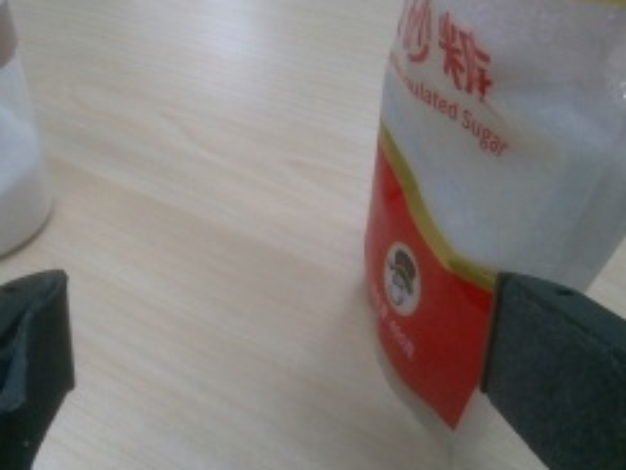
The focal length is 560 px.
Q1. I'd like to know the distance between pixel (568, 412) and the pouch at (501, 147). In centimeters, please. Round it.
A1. ~7 centimeters

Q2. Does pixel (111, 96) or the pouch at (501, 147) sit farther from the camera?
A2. pixel (111, 96)

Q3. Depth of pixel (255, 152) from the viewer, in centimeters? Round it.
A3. ~30 centimeters

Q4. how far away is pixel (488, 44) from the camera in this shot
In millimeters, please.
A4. ~127 millimeters

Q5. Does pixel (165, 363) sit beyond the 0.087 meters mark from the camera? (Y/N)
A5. Y

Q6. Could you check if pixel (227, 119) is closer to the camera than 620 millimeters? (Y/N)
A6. Y

